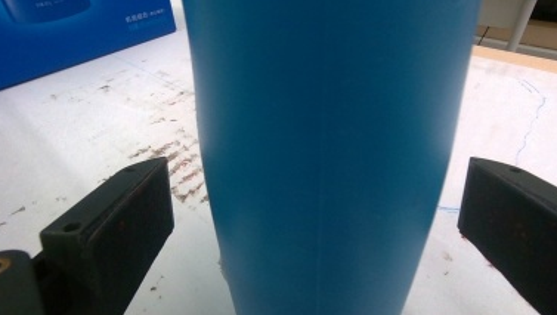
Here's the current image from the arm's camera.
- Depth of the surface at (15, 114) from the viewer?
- 0.255 meters.
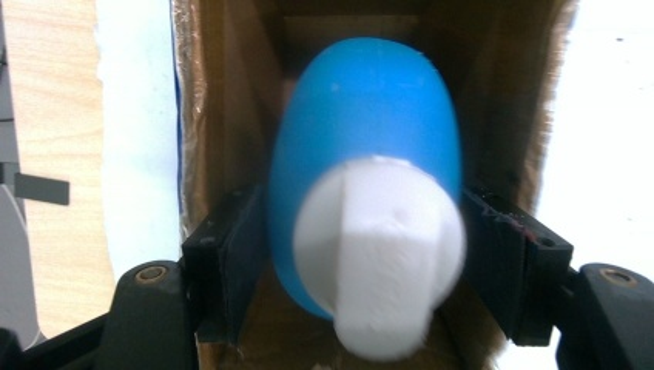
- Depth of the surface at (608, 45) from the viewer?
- 0.230 meters.
